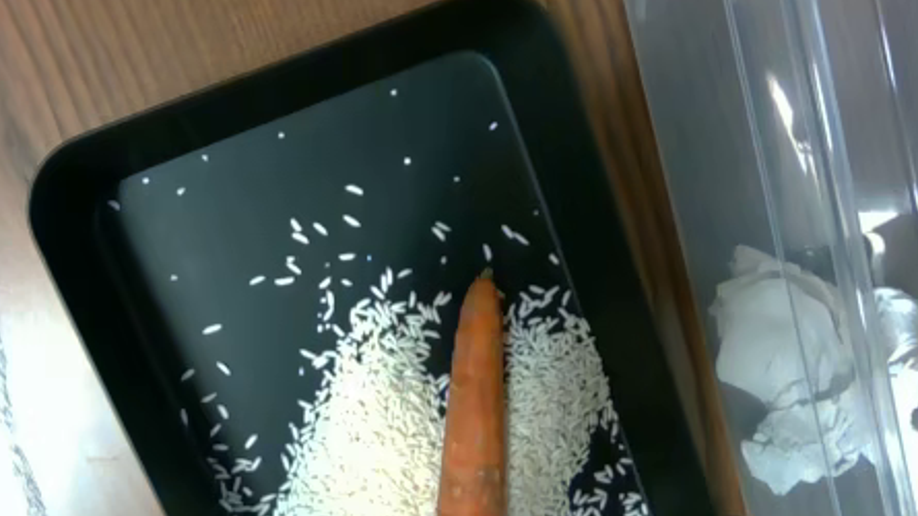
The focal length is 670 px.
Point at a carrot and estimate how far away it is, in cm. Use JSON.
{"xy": [473, 488], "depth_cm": 25.6}
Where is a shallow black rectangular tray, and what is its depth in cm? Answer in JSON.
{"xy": [149, 250], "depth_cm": 25.4}
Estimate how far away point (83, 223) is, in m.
0.245
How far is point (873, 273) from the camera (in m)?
0.296
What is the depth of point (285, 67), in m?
0.219
